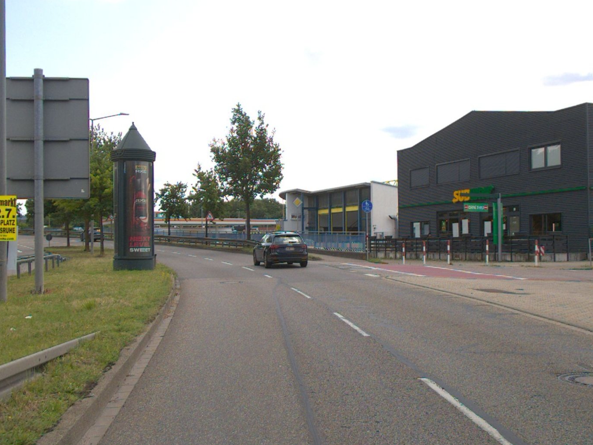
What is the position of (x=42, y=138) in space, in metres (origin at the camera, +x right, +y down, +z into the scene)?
(-6.50, -2.05, 17.86)

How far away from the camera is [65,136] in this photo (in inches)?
717

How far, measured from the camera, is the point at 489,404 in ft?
20.8

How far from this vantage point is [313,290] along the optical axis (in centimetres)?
1937

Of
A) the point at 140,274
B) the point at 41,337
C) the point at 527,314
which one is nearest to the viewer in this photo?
the point at 41,337

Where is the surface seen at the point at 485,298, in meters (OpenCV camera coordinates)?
(4.15, 1.59, 15.50)

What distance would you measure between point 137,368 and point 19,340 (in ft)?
8.92

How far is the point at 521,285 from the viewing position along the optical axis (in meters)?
19.8

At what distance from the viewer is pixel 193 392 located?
6997mm

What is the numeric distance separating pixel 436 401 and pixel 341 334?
4.32m

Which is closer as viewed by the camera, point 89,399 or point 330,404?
point 89,399

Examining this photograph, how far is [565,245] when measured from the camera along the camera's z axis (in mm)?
36085

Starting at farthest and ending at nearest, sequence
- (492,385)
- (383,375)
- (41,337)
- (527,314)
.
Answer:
(527,314), (41,337), (383,375), (492,385)

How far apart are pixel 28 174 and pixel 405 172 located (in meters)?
35.1

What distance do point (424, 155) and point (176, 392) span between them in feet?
140

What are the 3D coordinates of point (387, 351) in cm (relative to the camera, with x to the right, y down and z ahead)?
(118, 160, 912)

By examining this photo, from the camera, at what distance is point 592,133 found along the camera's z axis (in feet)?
114

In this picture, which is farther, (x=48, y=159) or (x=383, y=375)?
(x=48, y=159)

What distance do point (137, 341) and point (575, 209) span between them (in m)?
30.6

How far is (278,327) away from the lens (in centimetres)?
1180

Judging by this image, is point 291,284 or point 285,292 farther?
point 291,284

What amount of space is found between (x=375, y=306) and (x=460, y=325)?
3.39 metres

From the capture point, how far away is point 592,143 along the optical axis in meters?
34.8
